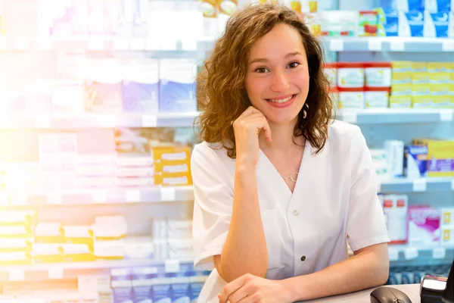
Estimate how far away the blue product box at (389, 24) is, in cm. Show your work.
Edge pixels: (388, 8), (388, 36)
Physical span ≈ 15.3 cm
Span in pixels = 36 − 8 = 28 px
Focal length ≈ 550 px
Distance from the camera = focal length × physical span / span in pixels = 550 × 15.3 / 28 = 300.5 cm
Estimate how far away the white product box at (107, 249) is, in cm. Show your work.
Edge pixels: (93, 249), (125, 248)
Physical span ≈ 16.9 cm
Span in pixels = √((125 − 93)² + (249 − 248)²) = 32 px
Distance from the camera = focal length × physical span / span in pixels = 550 × 16.9 / 32 = 290.5 cm
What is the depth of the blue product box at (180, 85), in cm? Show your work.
Edge pixels: (177, 59), (177, 112)
Physical span ≈ 28.1 cm
Span in pixels = 112 − 59 = 53 px
Distance from the camera = focal length × physical span / span in pixels = 550 × 28.1 / 53 = 291.6 cm
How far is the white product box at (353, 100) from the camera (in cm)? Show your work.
Edge pixels: (338, 100), (364, 100)
Physical span ≈ 14.1 cm
Span in pixels = 364 − 338 = 26 px
Distance from the camera = focal length × physical span / span in pixels = 550 × 14.1 / 26 = 298.3 cm
